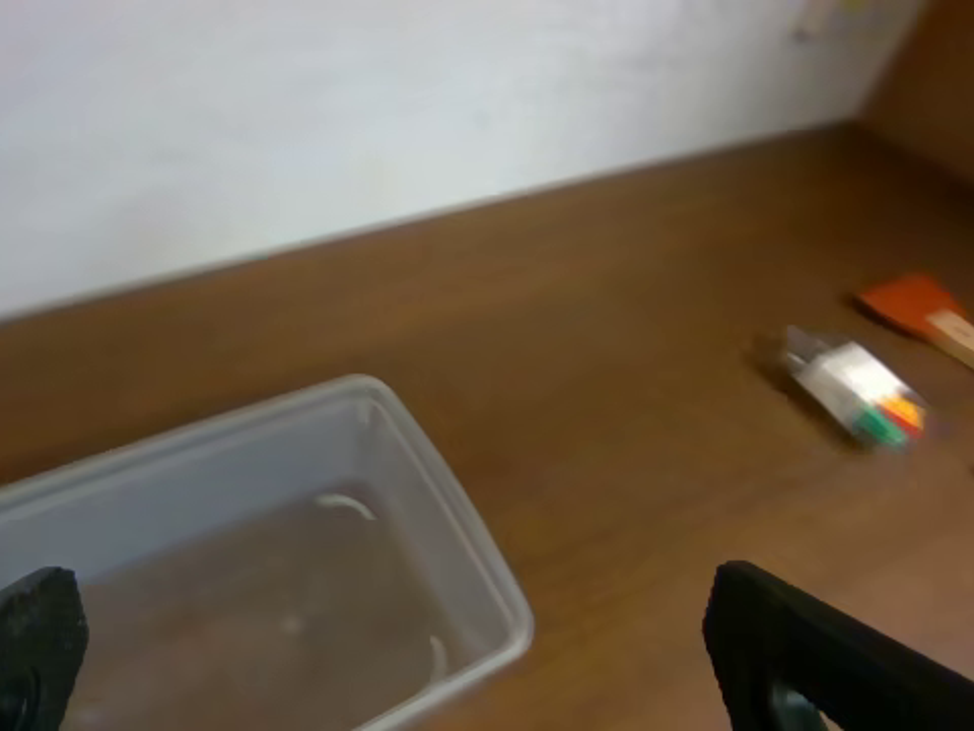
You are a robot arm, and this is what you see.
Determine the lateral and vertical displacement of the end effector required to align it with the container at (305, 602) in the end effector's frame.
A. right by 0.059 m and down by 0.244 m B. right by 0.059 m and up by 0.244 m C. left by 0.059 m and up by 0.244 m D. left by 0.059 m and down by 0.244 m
D.
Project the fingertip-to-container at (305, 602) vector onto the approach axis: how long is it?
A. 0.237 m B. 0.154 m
A.
